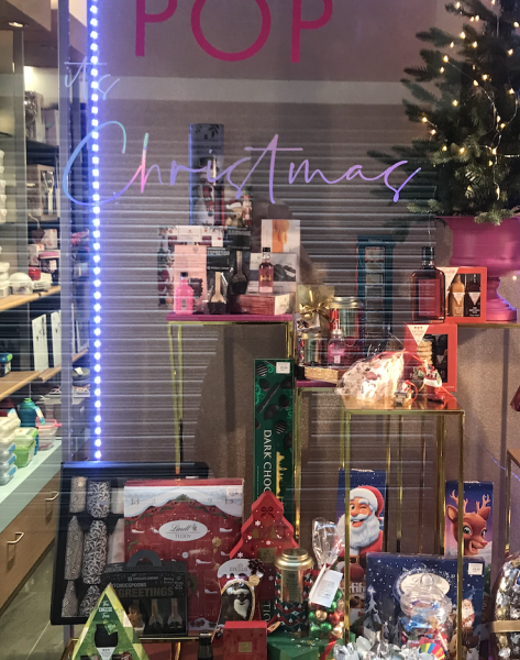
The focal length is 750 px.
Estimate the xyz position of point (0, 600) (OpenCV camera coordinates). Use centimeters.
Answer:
(-87, 90, 267)

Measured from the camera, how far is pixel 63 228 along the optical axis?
2.21 metres

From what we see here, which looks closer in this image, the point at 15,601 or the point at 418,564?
the point at 418,564

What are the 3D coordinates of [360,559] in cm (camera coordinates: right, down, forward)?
(29, 66, 219)

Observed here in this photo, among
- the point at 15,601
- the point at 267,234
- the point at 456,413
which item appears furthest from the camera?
the point at 15,601

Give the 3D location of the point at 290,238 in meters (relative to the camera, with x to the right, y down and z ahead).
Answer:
(0.09, -0.27, 2.18)

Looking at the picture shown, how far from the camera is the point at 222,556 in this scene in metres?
2.14

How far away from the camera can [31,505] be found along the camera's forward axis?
254cm

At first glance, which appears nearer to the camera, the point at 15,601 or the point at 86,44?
the point at 86,44

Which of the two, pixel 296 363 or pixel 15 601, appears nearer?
pixel 296 363

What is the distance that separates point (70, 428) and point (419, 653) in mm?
1160

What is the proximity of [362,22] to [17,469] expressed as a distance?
1816 millimetres

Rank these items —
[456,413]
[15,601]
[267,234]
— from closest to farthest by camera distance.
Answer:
[456,413], [267,234], [15,601]

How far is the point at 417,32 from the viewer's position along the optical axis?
2.11 metres

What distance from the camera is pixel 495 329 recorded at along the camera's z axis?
2361 millimetres

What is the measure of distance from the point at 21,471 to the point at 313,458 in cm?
99

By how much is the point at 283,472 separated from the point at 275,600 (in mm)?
340

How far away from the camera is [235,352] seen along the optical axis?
2.29 metres

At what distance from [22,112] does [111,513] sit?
140 cm

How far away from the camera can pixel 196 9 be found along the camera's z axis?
213 cm

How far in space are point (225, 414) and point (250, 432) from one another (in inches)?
3.7

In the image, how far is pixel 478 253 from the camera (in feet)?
6.63

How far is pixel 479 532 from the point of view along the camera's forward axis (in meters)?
2.16
